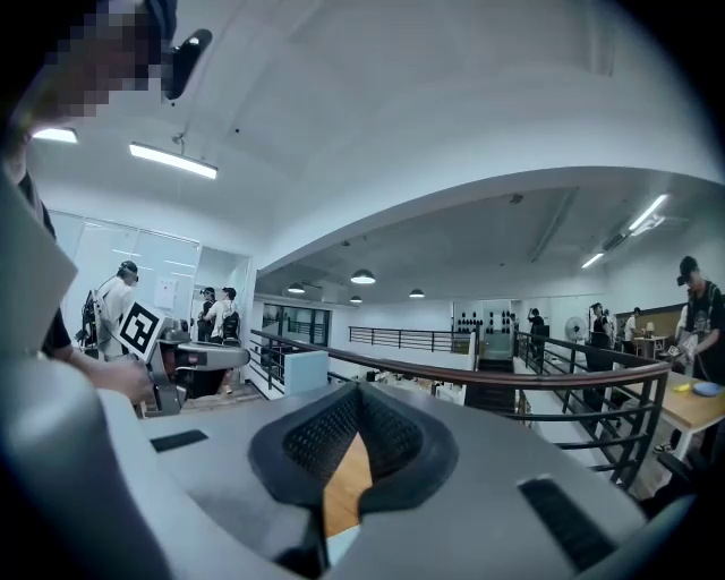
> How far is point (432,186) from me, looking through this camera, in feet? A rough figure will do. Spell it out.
three feet
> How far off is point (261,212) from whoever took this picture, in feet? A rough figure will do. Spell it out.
ten feet
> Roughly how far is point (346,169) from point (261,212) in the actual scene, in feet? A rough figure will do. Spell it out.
seven feet
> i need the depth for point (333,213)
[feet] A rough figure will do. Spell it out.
six feet
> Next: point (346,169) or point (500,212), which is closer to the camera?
point (346,169)
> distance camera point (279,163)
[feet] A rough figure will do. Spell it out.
seven feet
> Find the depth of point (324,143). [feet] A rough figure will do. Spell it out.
six feet
